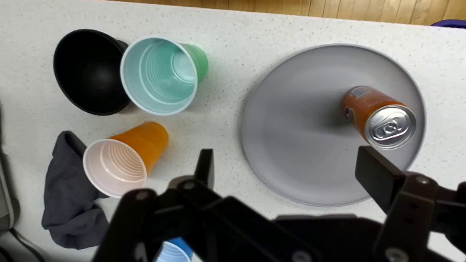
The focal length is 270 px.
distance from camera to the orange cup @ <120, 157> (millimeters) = 425
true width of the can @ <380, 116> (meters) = 0.057
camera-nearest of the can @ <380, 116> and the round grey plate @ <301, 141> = can
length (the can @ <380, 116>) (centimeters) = 10.5
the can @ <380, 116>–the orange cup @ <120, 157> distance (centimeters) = 37.3
